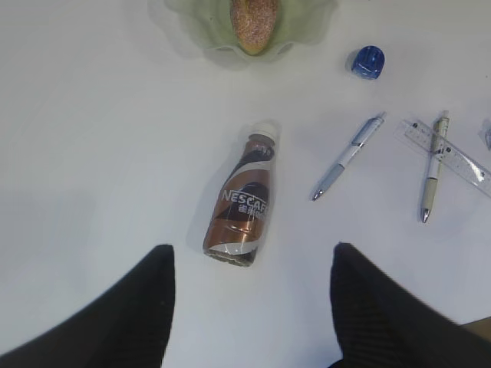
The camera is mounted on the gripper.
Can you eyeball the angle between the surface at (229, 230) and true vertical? 81 degrees
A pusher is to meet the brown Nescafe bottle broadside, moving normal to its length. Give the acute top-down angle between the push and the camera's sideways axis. 14 degrees
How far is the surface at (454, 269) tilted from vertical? 90 degrees
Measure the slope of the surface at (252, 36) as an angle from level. 45 degrees
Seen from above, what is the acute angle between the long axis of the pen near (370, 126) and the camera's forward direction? 39 degrees
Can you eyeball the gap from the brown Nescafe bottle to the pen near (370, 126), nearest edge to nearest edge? 5.6 cm
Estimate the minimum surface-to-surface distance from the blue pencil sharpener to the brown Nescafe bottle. 12.7 cm
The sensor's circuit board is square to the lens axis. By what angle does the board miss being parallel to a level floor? 14 degrees
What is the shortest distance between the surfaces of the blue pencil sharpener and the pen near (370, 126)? 4.9 cm
